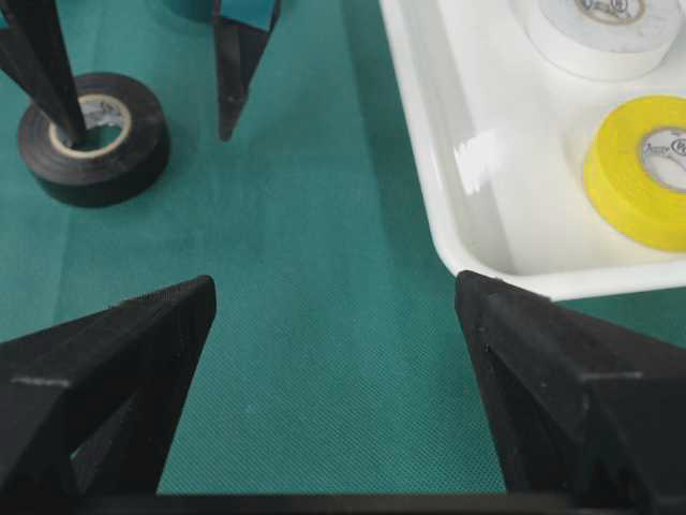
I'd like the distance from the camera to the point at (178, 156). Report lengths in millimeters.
332 millimeters.
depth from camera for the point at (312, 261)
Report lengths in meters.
0.305 meters.
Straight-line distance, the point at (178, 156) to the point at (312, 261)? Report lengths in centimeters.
8.6 centimeters.
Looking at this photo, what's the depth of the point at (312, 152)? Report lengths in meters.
0.334 meters.
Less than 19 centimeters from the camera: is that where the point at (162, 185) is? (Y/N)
N.
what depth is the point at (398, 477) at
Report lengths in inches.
10.2 inches.
